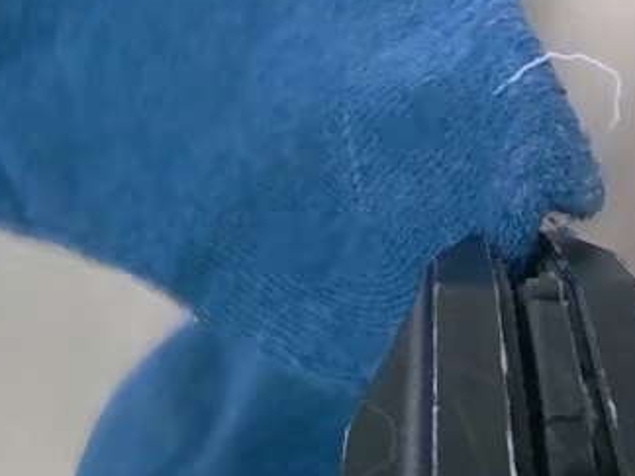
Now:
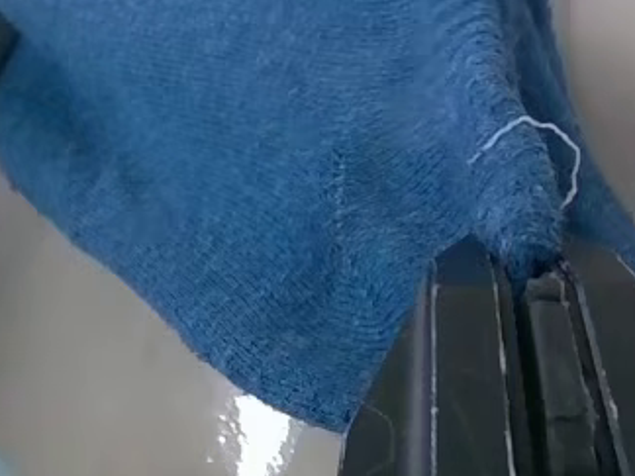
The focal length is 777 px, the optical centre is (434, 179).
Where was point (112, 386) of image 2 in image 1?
out of view
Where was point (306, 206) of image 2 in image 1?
moved
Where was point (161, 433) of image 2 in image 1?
out of view
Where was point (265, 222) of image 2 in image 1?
moved
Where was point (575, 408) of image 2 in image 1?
on the gripper
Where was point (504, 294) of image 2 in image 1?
on the gripper
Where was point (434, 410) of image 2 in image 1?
on the gripper
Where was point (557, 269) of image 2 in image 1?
on the gripper
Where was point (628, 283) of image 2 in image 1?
on the gripper
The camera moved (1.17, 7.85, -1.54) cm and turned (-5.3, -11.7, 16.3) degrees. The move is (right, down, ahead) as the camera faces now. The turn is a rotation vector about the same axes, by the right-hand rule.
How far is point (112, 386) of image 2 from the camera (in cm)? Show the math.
Match in image 1: out of view, so can't triangulate
Depth ≈ 20.6 cm
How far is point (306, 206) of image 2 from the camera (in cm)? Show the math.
Match in image 1: it moved, so can't triangulate
Depth ≈ 14.4 cm
